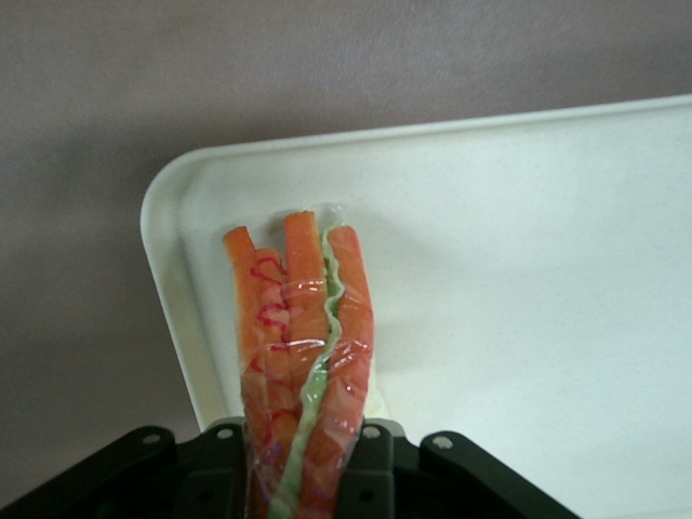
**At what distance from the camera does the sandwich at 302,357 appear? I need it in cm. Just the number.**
12.5

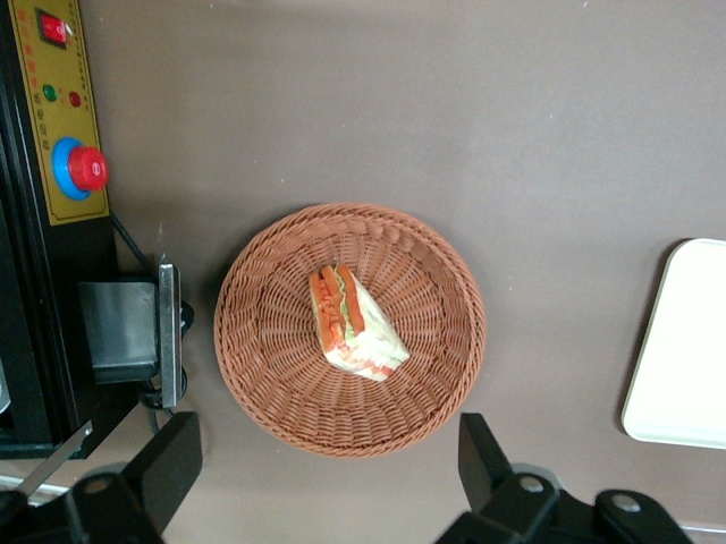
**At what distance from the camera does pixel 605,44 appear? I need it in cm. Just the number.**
45.9

